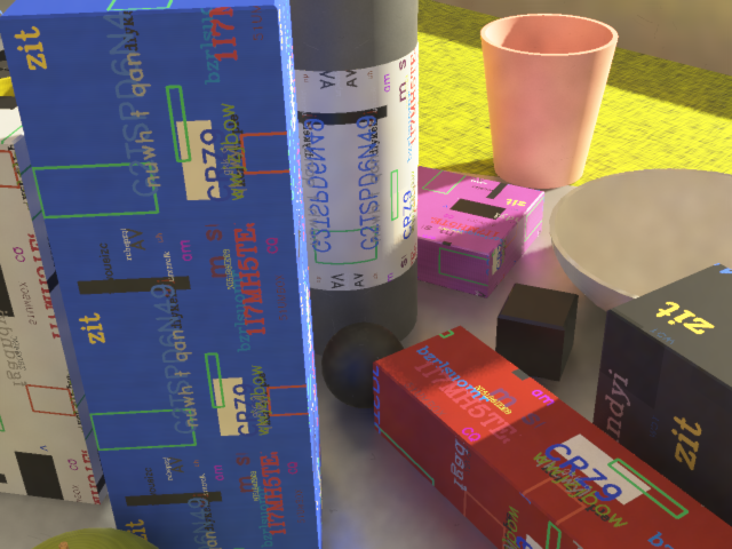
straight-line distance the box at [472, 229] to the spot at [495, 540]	20.6 centimeters
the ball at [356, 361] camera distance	41.8 centimeters
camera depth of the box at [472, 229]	52.7 centimeters
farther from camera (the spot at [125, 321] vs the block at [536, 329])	The block at [536, 329]
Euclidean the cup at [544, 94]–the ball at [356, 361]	25.4 centimeters
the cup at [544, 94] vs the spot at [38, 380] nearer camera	The spot at [38, 380]
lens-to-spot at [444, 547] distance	36.9 centimeters
